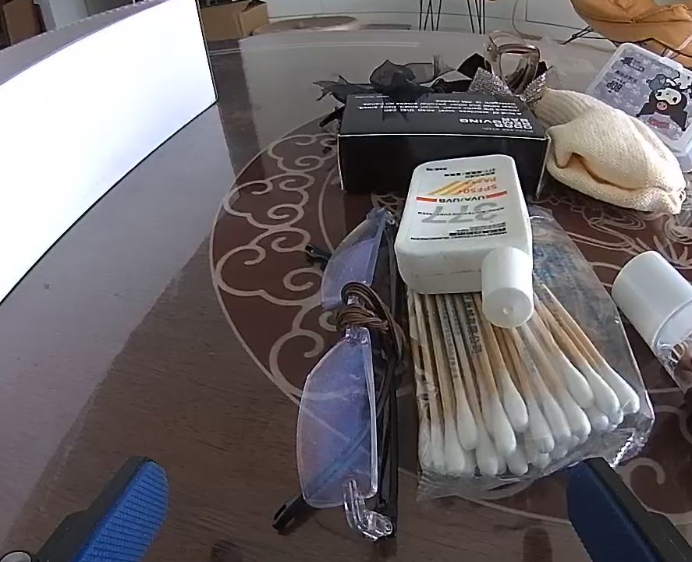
[request] Can you tell how far point <489, 284> is from the camera, in cm? A rough figure will do. Say it as you would aloud.
[reply] fourteen centimetres
[request] Is point <326, 201> nearer to the camera than point <576, 290>, or the other way round?
[reply] point <576, 290>
[request] I'm trying to figure out how much farther back point <261, 72> is than point <409, 284>. Any idea, in cm? A rough figure will do. Say it as you would aloud.
[reply] twenty-six centimetres
